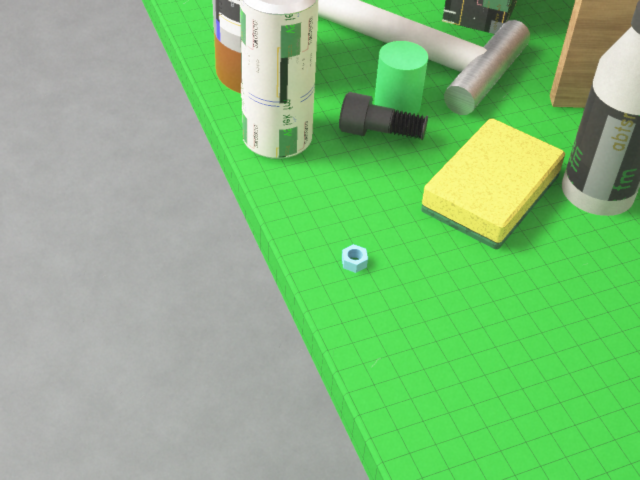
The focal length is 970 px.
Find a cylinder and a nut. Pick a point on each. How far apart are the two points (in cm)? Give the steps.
Cylinder: pixel (401, 76), depth ≈ 73.4 cm
Nut: pixel (354, 263), depth ≈ 64.5 cm
Difference across the image ≈ 14.5 cm
Depth difference = 73.4 − 64.5 = 8.9 cm
Straight-line distance = √(difference across the image² + depth difference²) = √(14.5² + 8.9²) = 17.0 cm
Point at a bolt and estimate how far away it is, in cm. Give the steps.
Pixel: (378, 118)
Opposite edges: (341, 111), (425, 127)
Size in pixels = √((425 − 341)² + (127 − 111)²) = 86 px
Physical size ≈ 6.5 cm
Distance from the camera = focal length × physical size / size in pixels = 970 × 6.5 / 86 = 73.3 cm
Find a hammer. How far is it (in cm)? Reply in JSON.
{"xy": [438, 47], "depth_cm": 79.8}
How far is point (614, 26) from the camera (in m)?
0.723
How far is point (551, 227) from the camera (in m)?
0.688
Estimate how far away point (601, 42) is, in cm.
73.3
